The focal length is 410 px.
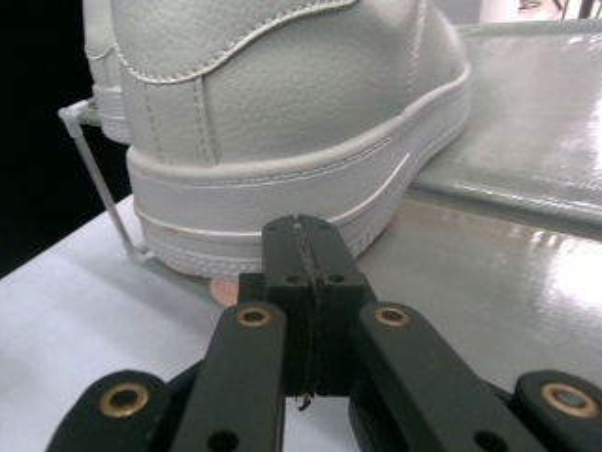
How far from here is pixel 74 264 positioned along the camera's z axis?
48.3 cm

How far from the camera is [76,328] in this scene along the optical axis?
399 mm

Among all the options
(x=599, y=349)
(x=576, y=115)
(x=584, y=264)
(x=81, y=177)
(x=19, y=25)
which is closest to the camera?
(x=576, y=115)

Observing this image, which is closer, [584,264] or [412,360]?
[412,360]

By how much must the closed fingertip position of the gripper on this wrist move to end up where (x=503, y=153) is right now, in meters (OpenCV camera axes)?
(0.098, -0.043, 0.091)

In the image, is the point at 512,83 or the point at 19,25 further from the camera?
the point at 19,25

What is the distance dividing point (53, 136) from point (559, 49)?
1.284 metres

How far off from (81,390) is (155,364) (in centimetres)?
6.7

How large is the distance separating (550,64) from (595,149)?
0.392ft

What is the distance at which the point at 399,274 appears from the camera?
40.1 centimetres

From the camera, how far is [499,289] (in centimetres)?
37.1

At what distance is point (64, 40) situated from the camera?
1117mm

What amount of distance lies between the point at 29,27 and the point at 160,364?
3.697ft

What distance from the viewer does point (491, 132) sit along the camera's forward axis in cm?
22.1

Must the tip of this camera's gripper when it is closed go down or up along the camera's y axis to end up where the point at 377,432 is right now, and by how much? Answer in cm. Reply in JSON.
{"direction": "down", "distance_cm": 2.6}

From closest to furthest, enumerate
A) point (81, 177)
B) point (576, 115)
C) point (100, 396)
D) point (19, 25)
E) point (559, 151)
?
1. point (100, 396)
2. point (559, 151)
3. point (576, 115)
4. point (19, 25)
5. point (81, 177)

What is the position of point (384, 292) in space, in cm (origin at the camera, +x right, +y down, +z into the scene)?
(7.6, 6.1, 38.4)

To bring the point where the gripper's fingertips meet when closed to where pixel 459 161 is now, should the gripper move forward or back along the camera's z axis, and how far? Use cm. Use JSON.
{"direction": "forward", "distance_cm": 9.0}

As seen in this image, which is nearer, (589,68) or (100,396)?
(100,396)

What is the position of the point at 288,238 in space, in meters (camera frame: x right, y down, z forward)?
(-0.003, 0.003, 0.101)

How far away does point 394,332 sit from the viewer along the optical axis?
0.225ft

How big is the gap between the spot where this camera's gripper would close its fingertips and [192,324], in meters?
0.303

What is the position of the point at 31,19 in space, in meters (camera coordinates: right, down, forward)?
(-0.729, -0.558, 1.028)

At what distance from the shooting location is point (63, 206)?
1.260 m

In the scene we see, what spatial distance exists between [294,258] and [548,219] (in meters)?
0.127

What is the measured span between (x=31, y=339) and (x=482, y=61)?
48.1cm

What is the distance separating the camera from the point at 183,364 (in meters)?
0.351
